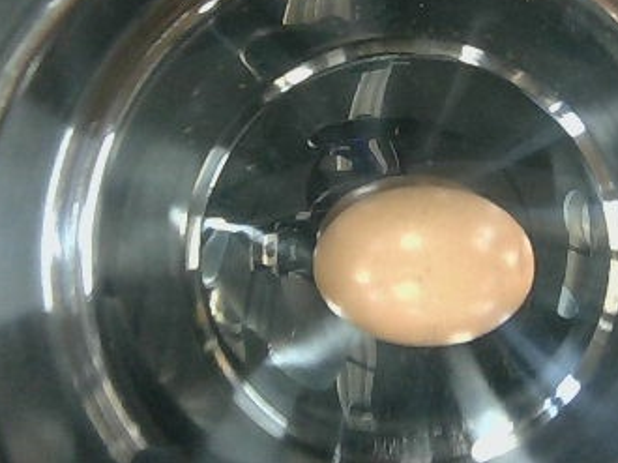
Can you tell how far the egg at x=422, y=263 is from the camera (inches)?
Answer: 8.8 inches
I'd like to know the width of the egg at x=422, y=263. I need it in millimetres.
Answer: 60 millimetres
